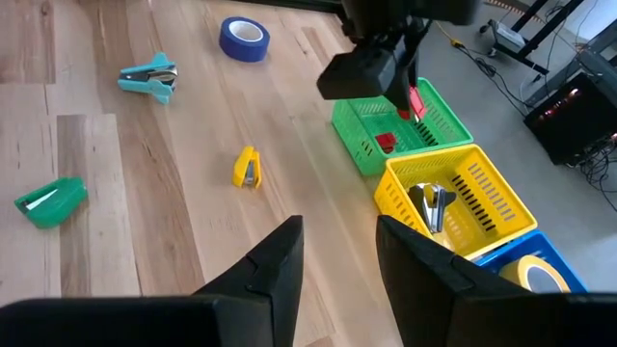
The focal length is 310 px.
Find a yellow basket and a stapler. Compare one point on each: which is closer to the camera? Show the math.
Yellow basket: pixel (489, 218), depth ≈ 36.6 cm
Stapler: pixel (148, 78), depth ≈ 31.1 cm
Compare the depths: 31.1 < 36.6
Closer: stapler
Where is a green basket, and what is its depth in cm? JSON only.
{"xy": [378, 120], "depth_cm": 42.8}
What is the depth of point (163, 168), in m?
0.279
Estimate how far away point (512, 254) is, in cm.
30.9
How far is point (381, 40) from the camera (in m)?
0.245
